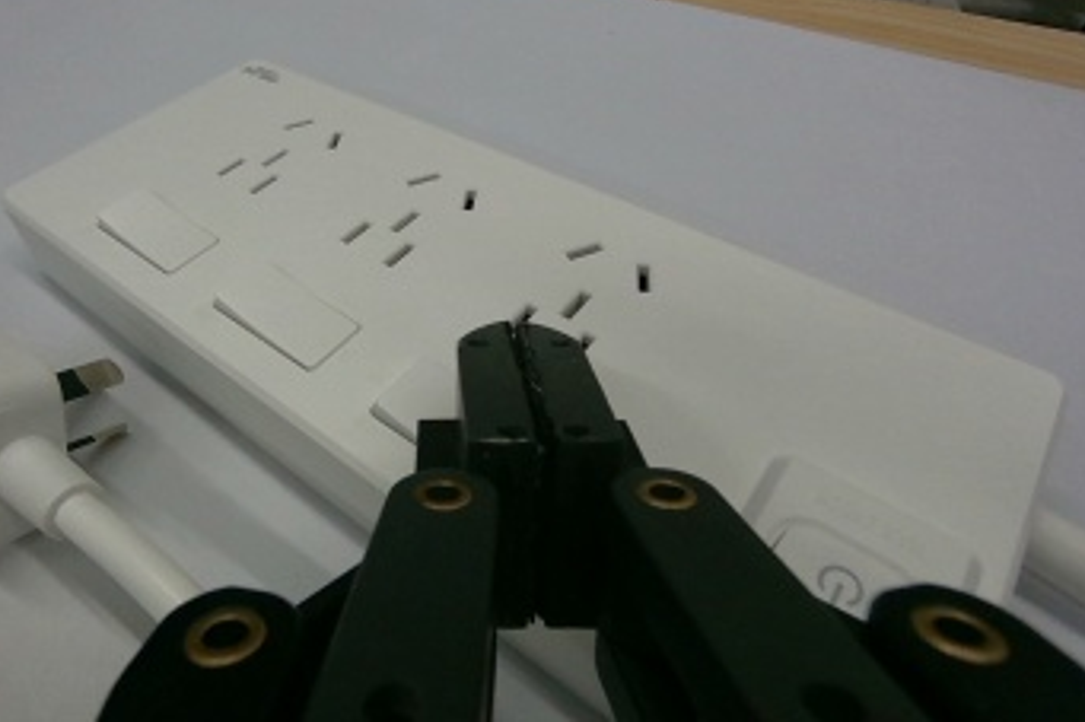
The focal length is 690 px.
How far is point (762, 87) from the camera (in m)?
0.230
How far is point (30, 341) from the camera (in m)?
0.170
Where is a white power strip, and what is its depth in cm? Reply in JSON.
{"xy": [294, 236], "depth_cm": 15.1}
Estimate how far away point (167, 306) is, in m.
0.139
